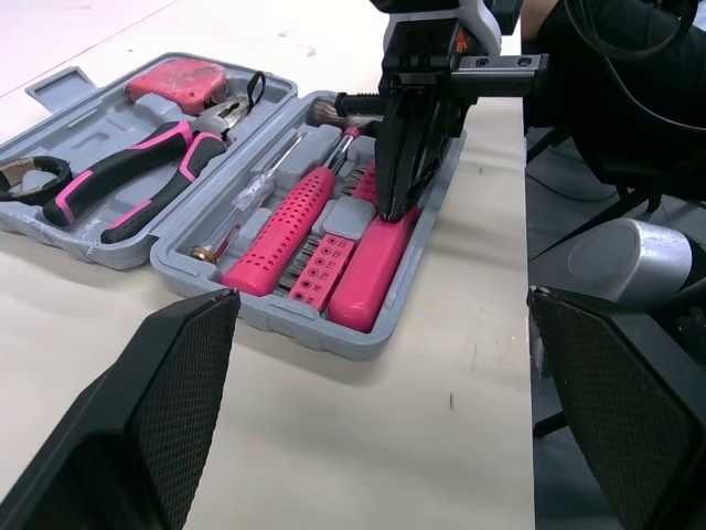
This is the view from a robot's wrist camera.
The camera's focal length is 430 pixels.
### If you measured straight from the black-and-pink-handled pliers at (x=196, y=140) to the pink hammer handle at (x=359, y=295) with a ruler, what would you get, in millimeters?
Somewhere around 149 mm.

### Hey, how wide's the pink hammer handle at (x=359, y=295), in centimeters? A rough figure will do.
2 cm

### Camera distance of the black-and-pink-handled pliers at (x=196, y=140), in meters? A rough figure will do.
Close to 0.26 m.

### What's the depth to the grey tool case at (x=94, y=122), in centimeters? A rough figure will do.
It's 28 cm away.

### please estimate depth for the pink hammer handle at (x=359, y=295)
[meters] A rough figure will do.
I'd estimate 0.19 m.

